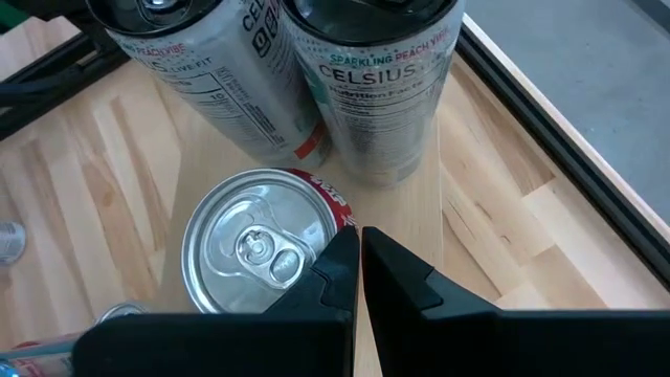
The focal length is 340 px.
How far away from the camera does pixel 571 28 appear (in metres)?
1.309

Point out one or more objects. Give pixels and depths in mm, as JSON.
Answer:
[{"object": "red can", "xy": [254, 254], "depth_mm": 123}]

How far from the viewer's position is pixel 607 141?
1176mm

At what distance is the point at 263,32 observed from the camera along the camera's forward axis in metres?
0.120

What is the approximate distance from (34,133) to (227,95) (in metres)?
0.533

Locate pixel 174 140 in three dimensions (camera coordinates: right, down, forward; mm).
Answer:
(-209, -59, 446)

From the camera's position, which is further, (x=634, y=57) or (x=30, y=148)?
(x=634, y=57)

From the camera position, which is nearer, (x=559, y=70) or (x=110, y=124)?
(x=110, y=124)

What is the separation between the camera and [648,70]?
1.213 m

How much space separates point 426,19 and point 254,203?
85mm

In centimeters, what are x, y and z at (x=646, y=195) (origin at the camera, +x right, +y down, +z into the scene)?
(103.2, 3.3, 110.8)

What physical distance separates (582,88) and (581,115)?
110mm

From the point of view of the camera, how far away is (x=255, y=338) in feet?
0.111

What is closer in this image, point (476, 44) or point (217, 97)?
point (217, 97)

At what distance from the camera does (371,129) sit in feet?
0.439

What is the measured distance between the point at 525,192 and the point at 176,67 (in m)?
0.358

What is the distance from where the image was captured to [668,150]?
1.134 metres

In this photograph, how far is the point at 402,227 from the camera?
0.228 metres
